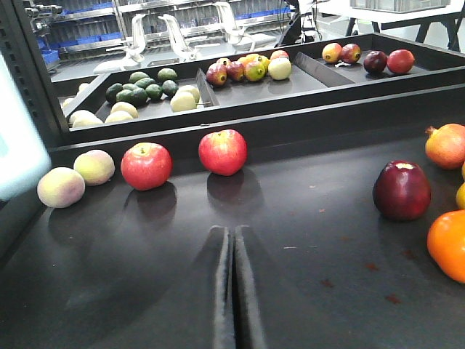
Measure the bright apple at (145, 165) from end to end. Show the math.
Actual size ≈ 10.0 cm
Edges: (121, 172), (171, 158)
Size in pixels = √((171 − 121)² + (172 − 158)²) = 52 px
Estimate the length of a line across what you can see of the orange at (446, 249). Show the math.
Actual size ≈ 7.3 cm
Edges: (446, 212), (446, 274)
Size in pixels = 274 − 212 = 62 px
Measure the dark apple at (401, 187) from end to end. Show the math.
Actual size ≈ 8.6 cm
Edges: (401, 161), (401, 220)
Size in pixels = 220 − 161 = 59 px
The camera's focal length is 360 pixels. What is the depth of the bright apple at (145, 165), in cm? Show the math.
Depth = focal length × actual size ÷ size in pixels = 360 × 10.0 ÷ 52 = 69.2 cm
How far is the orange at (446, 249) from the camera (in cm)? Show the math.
Depth = focal length × actual size ÷ size in pixels = 360 × 7.3 ÷ 62 = 42.4 cm
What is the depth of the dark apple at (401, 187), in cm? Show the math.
Depth = focal length × actual size ÷ size in pixels = 360 × 8.6 ÷ 59 = 52.5 cm
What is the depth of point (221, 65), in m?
1.427
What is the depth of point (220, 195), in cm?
67.9
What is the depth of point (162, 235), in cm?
59.0
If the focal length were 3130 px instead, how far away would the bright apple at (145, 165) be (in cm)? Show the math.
Depth = focal length × actual size ÷ size in pixels = 3130 × 10.0 ÷ 52 = 601.9 cm
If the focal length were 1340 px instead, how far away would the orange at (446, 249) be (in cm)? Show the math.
Depth = focal length × actual size ÷ size in pixels = 1340 × 7.3 ÷ 62 = 157.8 cm
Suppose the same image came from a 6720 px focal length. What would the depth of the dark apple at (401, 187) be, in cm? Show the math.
Depth = focal length × actual size ÷ size in pixels = 6720 × 8.6 ÷ 59 = 979.5 cm
